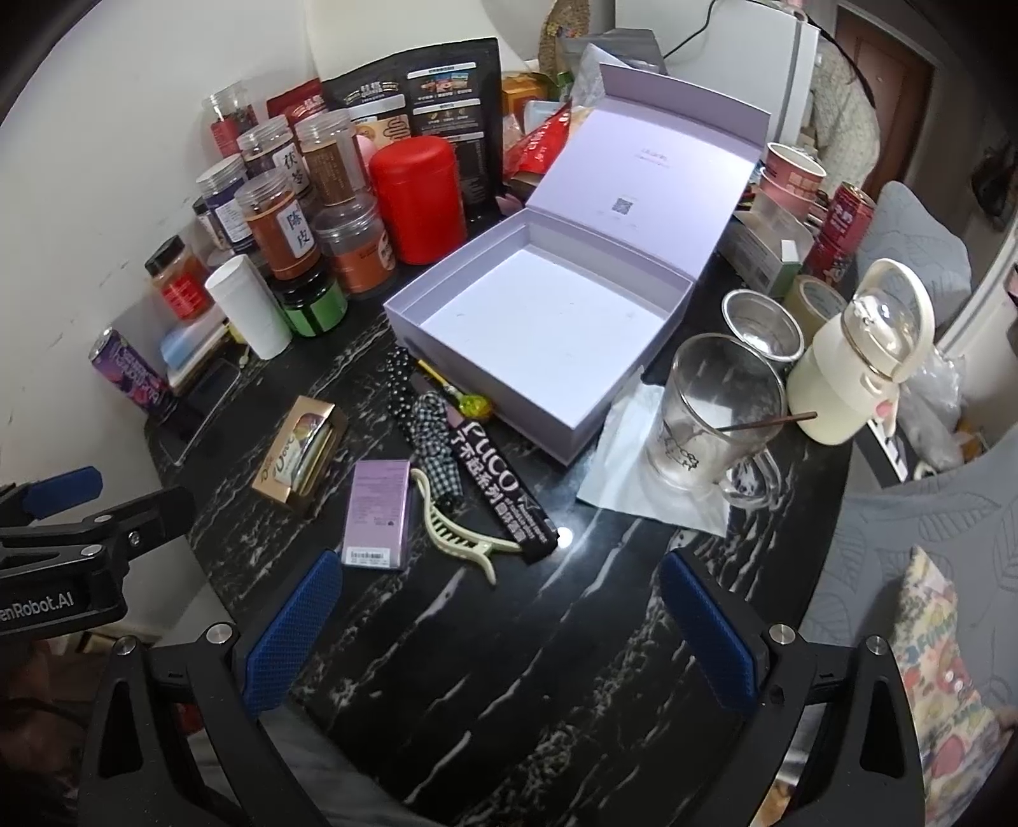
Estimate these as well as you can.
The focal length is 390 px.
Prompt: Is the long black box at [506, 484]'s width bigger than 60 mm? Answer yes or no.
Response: No.

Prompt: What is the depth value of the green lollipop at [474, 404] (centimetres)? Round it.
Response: About 33 cm.

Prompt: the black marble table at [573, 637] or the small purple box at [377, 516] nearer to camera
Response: The black marble table.

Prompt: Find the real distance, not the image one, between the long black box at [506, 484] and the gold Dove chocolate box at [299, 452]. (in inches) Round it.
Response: About 7 in.

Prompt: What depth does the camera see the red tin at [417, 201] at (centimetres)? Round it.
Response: About 38 cm.

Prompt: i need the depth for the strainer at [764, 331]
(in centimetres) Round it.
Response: About 35 cm.

